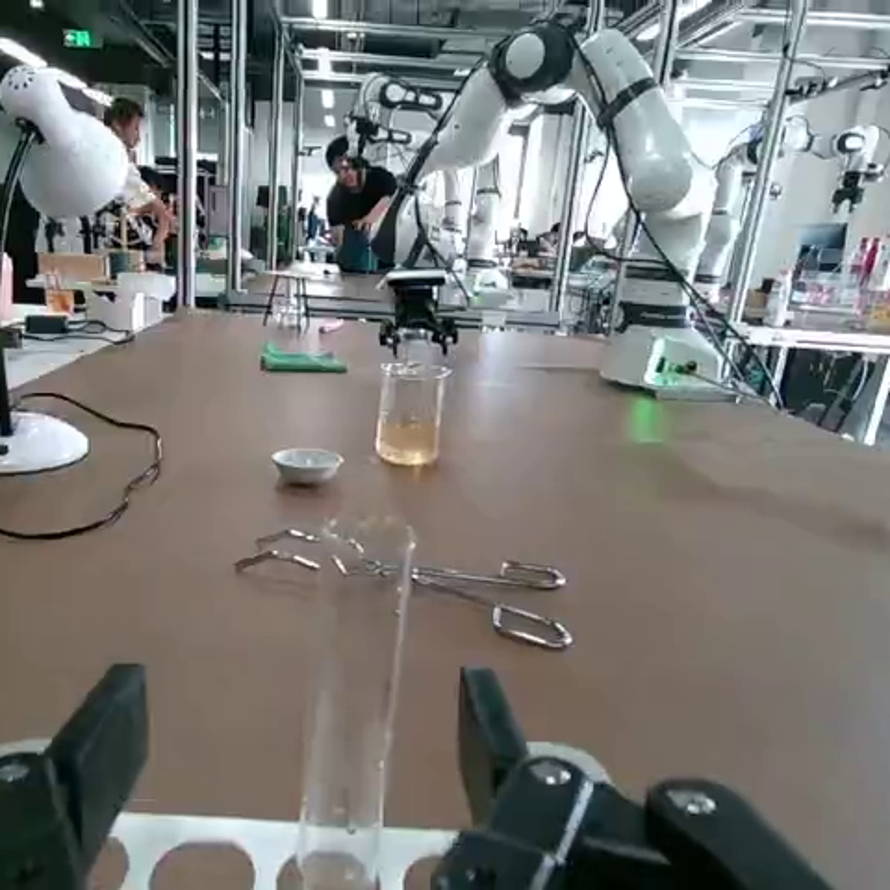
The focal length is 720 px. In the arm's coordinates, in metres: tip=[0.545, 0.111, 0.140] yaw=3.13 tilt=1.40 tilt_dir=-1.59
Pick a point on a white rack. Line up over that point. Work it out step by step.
White rack: at (212, 855)
Where the gripper would land: (306, 688)
Gap right in the picture ≈ -0.020 m
Gap up in the picture ≈ -0.003 m
Picture right, in the arm's axes = (cos(yaw), sin(yaw)) = (cos(3.13), sin(3.13)) = (-1.000, 0.012)
Picture up, in the arm's axes = (-sin(yaw), cos(yaw)) = (-0.012, -1.000)
Move = gap right × picture right + gap up × picture up = -0.020 × (-1.000, 0.012) + (-0.003) × (-0.012, -1.000) = (0.020, 0.003) m
Goal = tip + move = (0.545, 0.111) + (0.020, 0.003) = (0.565, 0.114) m
Length of the move = √(0.020² + 0.003²) = 0.02022 m
Lined up already (within 0.02 m)? 0.02022 ≥ 0.02, so no
